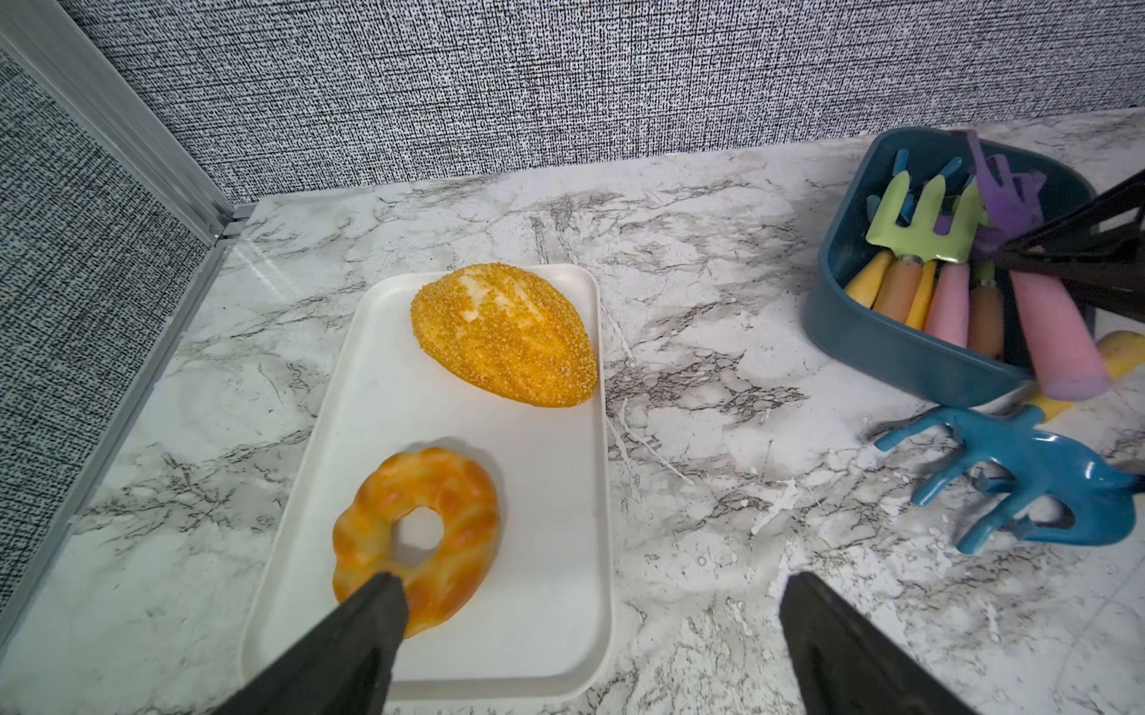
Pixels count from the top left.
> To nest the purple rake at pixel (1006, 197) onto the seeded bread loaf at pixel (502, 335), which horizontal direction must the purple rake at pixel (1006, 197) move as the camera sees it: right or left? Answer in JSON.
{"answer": "left"}
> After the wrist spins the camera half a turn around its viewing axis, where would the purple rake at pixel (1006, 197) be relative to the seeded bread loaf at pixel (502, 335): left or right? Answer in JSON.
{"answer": "left"}
